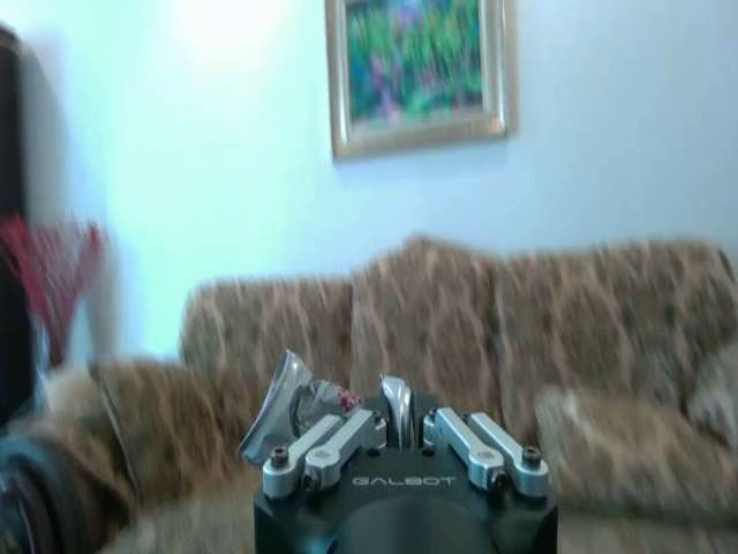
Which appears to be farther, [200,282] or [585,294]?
[200,282]

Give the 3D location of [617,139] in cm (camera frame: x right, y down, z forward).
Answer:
(103.1, -45.0, 156.0)

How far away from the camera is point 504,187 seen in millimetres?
1648

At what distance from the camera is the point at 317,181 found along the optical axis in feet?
5.959

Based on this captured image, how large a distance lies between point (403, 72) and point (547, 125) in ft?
2.177

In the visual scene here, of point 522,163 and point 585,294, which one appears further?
point 522,163

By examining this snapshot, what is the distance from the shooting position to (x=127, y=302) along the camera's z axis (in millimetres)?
2006

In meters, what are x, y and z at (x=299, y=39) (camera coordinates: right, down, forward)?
(-0.356, -0.894, 1.840)

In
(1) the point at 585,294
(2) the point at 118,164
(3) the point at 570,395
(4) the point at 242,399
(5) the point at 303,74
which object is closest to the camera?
(3) the point at 570,395

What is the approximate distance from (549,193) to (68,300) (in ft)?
7.725

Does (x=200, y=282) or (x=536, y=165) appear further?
(x=200, y=282)

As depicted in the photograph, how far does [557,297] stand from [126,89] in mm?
2265

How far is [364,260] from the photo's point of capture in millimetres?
1757

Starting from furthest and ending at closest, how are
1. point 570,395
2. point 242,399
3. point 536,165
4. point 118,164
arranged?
point 118,164
point 536,165
point 242,399
point 570,395

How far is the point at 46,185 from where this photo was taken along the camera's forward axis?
212.5 cm

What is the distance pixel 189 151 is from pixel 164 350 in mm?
780

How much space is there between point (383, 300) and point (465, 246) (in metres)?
0.465

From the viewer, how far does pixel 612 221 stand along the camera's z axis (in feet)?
5.087

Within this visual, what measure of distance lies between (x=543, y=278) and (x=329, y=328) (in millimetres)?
808

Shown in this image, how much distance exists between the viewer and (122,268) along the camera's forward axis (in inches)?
79.39

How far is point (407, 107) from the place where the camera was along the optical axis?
1729mm

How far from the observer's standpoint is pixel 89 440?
1038 millimetres

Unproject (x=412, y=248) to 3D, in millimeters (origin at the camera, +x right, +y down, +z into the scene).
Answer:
(170, -106, 1576)
